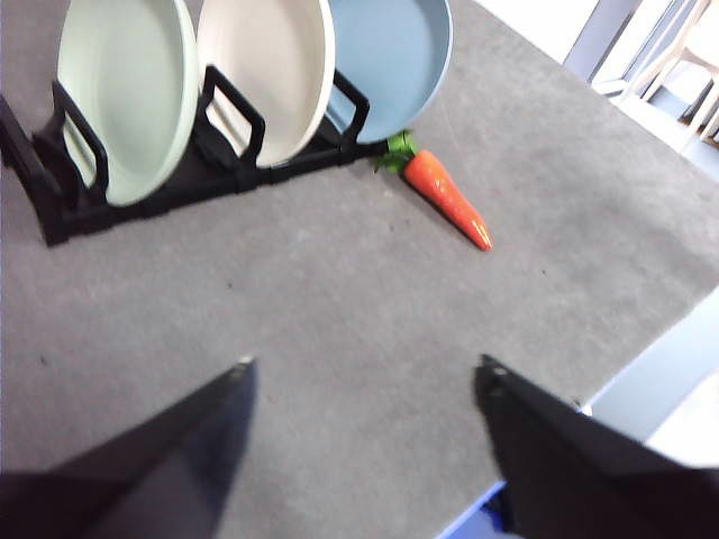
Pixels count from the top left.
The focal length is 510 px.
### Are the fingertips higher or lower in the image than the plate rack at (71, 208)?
lower

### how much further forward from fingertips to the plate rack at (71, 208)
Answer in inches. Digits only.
12.4

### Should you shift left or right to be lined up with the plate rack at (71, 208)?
left

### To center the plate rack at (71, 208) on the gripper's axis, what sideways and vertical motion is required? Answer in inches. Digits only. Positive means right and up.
(-9.8, -1.2)

